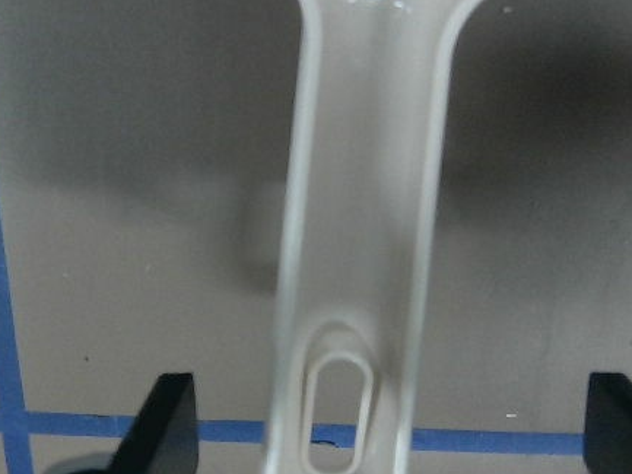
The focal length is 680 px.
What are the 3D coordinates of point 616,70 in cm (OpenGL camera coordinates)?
(9.0, 5.0, -20.0)

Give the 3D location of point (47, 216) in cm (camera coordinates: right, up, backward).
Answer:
(-8.6, 0.7, -22.3)

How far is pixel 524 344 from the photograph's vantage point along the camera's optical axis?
9.27 inches

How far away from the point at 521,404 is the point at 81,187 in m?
0.169

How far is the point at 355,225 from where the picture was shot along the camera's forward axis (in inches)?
8.42

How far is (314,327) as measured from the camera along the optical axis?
0.737 feet

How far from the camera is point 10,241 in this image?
226 mm

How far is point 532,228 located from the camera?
219 mm

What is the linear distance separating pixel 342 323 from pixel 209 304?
4.5 cm

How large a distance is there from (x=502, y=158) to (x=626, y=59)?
0.046 metres

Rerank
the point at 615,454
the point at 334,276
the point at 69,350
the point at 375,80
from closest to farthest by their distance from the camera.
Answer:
the point at 615,454 → the point at 375,80 → the point at 334,276 → the point at 69,350

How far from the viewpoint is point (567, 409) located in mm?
245

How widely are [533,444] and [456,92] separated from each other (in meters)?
0.135

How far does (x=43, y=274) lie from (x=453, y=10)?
15.5 centimetres

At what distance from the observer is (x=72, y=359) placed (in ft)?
0.795

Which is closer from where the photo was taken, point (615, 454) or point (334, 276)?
point (615, 454)

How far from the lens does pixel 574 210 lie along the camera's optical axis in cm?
21.7

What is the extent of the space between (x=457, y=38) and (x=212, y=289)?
11.3 centimetres

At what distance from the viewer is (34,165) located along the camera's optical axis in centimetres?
21.7

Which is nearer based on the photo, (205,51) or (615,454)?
(615,454)

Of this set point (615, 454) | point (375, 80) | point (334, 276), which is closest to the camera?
point (615, 454)

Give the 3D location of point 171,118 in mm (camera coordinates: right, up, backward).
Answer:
(-44, 36, -210)

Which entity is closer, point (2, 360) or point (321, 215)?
point (321, 215)
